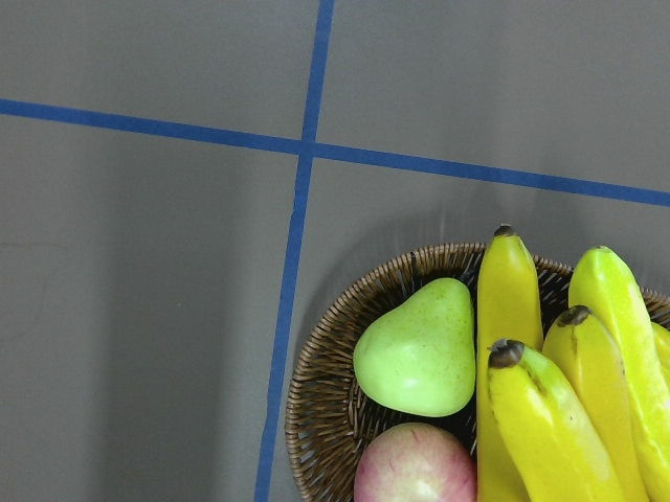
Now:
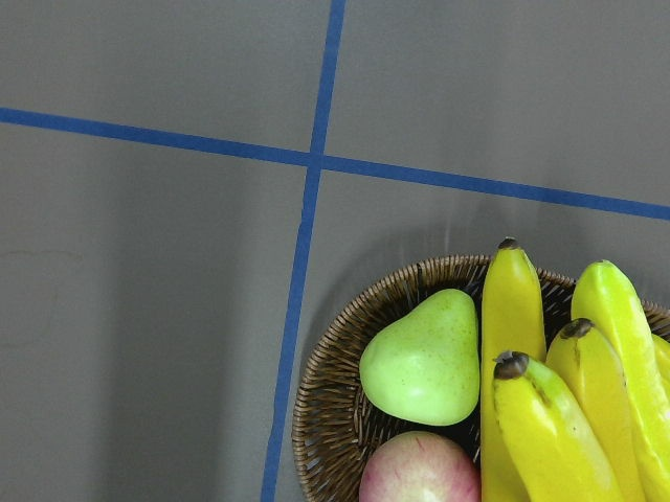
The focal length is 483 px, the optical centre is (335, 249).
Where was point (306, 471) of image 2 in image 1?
[299, 464]
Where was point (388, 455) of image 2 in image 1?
[383, 447]
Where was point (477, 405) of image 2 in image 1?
[473, 395]
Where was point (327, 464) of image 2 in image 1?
[321, 457]
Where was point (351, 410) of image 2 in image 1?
[345, 402]
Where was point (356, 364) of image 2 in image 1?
[350, 355]
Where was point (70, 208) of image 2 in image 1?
[58, 199]
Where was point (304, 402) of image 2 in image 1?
[297, 394]
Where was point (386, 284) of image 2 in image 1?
[380, 274]
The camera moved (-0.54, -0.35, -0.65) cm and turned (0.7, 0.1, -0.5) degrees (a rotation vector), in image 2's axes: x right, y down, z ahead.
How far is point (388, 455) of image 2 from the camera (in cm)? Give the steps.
Same point in image 1: (383, 447)
Lens distortion: small
With the camera's turn undone = (383, 447) rotated by (-0.7, -0.1, 0.5) degrees = (381, 454)
Shift in x = 381 − 388 = -7 px, too small to triangulate
Depth ≈ 30.6 cm
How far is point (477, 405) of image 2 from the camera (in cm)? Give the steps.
Same point in image 1: (473, 395)
Lens distortion: small
With the camera's turn undone = (473, 395) rotated by (-0.7, -0.1, 0.5) degrees = (471, 403)
Shift in x = 471 − 477 = -6 px, too small to triangulate
Depth ≈ 31.9 cm
